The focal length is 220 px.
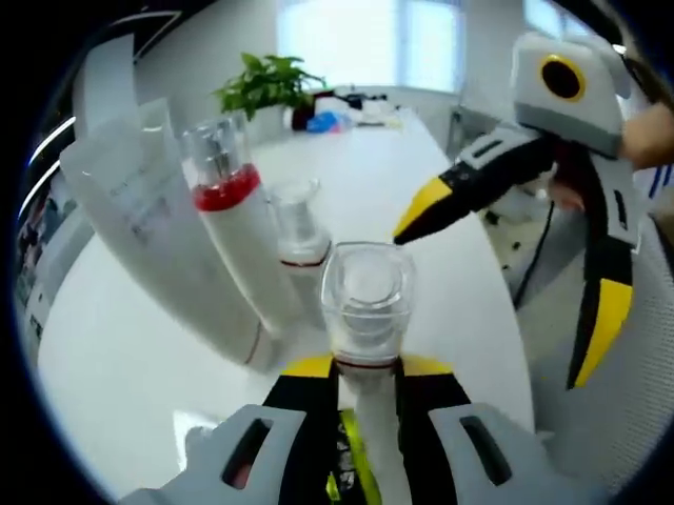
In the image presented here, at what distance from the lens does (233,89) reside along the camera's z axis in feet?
1.79

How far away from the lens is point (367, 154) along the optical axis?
0.49 metres

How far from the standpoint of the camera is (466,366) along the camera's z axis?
15.1cm

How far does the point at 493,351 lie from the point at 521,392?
50mm

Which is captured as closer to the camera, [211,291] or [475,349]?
[211,291]

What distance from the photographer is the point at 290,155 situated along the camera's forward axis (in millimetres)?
518

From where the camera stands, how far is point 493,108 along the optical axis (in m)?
1.44

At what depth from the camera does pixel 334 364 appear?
0.10 metres

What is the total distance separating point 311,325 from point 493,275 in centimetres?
19.8

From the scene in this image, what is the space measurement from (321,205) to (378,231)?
10.3 centimetres

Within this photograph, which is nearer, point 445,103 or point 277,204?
point 277,204

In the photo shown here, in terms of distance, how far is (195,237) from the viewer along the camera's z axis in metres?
0.09

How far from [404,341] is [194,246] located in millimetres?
162

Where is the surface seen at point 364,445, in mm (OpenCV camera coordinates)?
(4, 126, 112)

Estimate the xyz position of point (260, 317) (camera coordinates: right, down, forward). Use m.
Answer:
(-0.083, 0.050, 0.173)

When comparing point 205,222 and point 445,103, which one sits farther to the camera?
point 445,103

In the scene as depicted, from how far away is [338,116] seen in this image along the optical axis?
0.65 meters

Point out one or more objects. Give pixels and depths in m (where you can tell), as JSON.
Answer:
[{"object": "potted plant", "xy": [269, 82], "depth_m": 0.548}, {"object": "large white tube", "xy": [138, 211]}, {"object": "clear cap", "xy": [365, 299]}, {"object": "small clear-capped bottle", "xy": [298, 225]}, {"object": "red band", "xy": [225, 195]}]
